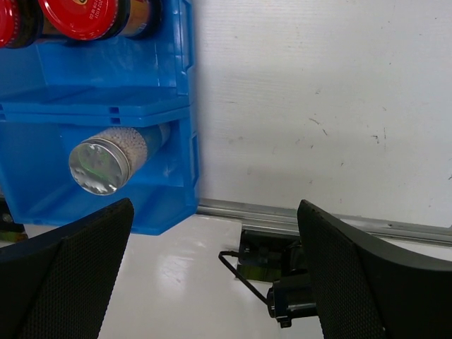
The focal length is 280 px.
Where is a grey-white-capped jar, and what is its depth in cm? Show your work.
Pixel: (106, 160)
Edge pixels: (101, 132), (138, 169)
Apparent size = √((138 - 101)² + (169 - 132)²) = 52 px
Real size ≈ 5.2 cm
Depth = focal length × real size / apparent size = 280 × 5.2 / 52 = 28.0 cm
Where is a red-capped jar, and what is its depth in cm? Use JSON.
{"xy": [80, 19], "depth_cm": 22.5}
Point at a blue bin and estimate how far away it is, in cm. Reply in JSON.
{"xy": [65, 93], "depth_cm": 34.0}
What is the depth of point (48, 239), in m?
0.09
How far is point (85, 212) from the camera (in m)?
0.38
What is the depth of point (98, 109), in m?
0.29
